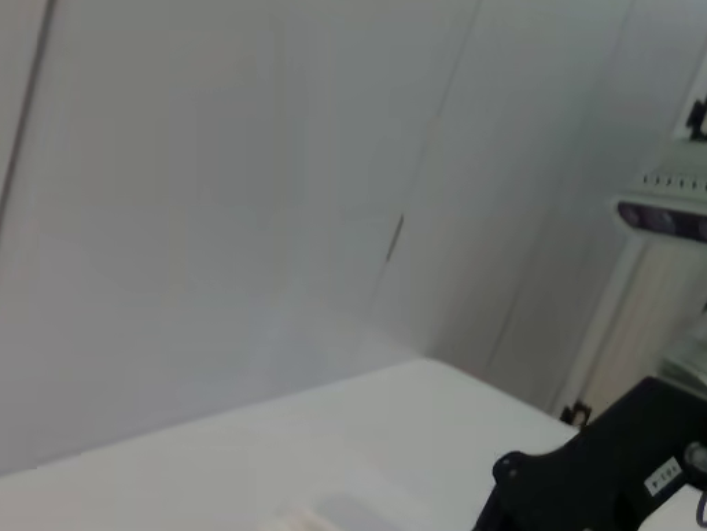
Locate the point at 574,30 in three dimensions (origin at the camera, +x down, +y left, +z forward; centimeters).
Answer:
(-23.6, -22.2, 85.5)

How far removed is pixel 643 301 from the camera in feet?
7.18

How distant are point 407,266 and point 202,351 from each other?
26.1 cm

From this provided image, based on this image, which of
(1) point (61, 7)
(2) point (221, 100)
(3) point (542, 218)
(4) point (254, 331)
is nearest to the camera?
(1) point (61, 7)

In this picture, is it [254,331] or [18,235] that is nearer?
[18,235]

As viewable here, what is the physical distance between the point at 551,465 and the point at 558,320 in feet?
2.96

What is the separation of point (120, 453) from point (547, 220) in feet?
2.18

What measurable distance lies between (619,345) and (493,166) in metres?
1.51

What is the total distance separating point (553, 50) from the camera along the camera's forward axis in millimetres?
835

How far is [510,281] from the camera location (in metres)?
1.01

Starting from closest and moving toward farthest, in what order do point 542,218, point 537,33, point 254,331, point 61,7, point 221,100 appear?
point 61,7 < point 221,100 < point 254,331 < point 537,33 < point 542,218

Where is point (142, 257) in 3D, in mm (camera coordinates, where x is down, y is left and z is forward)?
(-5, 120, 472)

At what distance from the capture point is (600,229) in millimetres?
1243

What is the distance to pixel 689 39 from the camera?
1.21 m

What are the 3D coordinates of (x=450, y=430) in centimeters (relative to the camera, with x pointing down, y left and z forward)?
(14.2, -8.3, 71.8)

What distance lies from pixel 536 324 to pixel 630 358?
3.814 ft

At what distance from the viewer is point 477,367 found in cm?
104.0

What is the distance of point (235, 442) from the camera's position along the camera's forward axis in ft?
1.88

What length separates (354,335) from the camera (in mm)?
734

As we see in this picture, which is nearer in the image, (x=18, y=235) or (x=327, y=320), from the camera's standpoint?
(x=18, y=235)

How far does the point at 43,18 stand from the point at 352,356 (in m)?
0.45

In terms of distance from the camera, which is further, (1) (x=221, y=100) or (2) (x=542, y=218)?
(2) (x=542, y=218)

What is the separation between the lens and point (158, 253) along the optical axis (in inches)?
18.98
